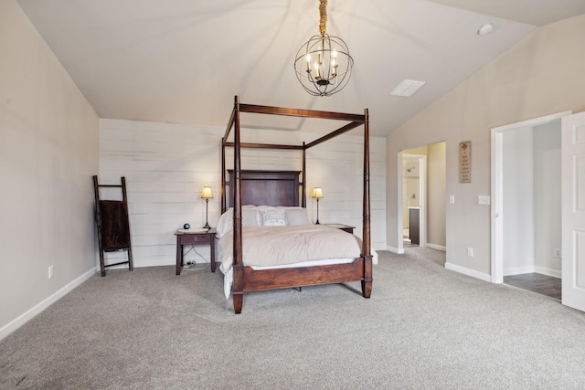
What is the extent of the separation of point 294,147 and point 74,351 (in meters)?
4.07

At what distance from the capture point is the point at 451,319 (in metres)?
2.77

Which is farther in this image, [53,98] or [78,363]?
[53,98]

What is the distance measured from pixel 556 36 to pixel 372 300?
3536 mm

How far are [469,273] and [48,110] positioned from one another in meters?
5.65

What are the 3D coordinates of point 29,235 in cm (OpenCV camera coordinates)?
(-249, 38, 283)

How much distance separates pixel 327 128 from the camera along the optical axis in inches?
221

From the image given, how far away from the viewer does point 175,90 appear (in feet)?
13.5

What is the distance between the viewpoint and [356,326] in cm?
263

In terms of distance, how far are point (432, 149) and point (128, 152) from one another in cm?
602

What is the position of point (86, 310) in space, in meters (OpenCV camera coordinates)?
(-2.10, 1.17, 3.04)

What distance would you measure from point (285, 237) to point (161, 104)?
113 inches

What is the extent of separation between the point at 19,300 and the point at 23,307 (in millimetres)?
97

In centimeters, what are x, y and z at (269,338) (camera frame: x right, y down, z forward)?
(-19, 116, 242)

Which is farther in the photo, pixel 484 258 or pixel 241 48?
pixel 484 258

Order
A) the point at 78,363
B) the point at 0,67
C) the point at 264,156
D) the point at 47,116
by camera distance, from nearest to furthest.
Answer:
the point at 78,363 < the point at 0,67 < the point at 47,116 < the point at 264,156

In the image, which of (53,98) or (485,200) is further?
(485,200)

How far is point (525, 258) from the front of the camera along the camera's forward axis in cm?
452

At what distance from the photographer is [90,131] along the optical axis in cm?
439

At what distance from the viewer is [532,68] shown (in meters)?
3.51

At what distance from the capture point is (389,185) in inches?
244

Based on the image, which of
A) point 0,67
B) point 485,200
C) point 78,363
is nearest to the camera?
point 78,363

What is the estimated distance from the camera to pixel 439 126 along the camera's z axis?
4793 mm
